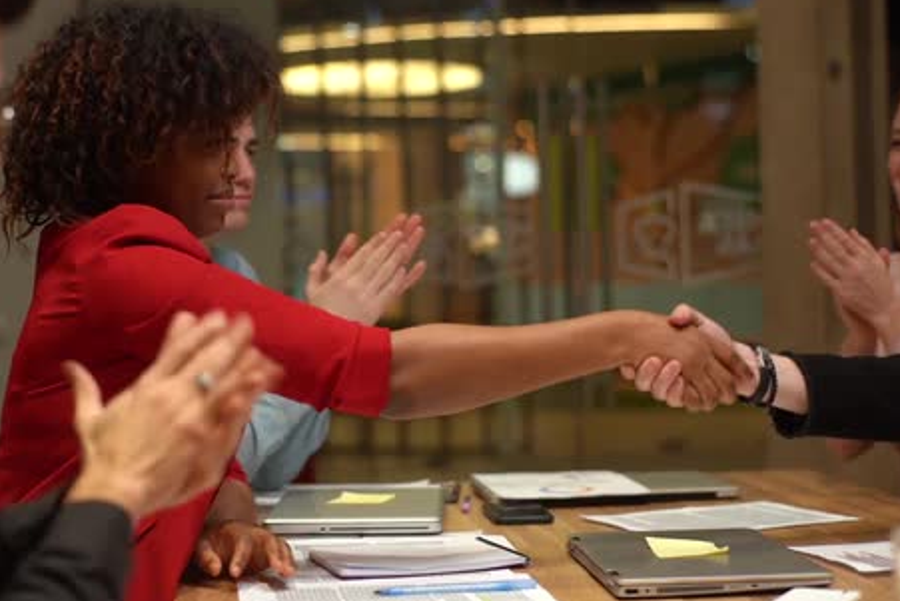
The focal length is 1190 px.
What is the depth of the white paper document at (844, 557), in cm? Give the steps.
Endpoints: (792, 548), (891, 544)
Real size ~ 14.8 cm
Size in pixels = sqrt((891 - 792)**2 + (548 - 544)**2) = 99 px
Depth = focal length * real size / size in pixels = 1190 * 14.8 / 99 = 177.9 cm
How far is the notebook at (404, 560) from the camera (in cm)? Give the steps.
Endpoints: (314, 564), (518, 551)
Real size ~ 29.8 cm
Size in pixels = sqrt((518 - 314)**2 + (564 - 551)**2) = 204 px
Depth = focal length * real size / size in pixels = 1190 * 29.8 / 204 = 173.8 cm
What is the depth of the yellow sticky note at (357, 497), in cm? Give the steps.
Endpoints: (334, 497), (393, 499)
Real size ~ 10.8 cm
Size in pixels = sqrt((393 - 334)**2 + (499 - 497)**2) = 59 px
Depth = focal length * real size / size in pixels = 1190 * 10.8 / 59 = 217.8 cm
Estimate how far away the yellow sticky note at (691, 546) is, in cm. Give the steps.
Endpoints: (647, 546), (728, 551)
Real size ~ 11.4 cm
Size in pixels = sqrt((728 - 647)**2 + (551 - 546)**2) = 81 px
Depth = focal length * real size / size in pixels = 1190 * 11.4 / 81 = 167.5 cm
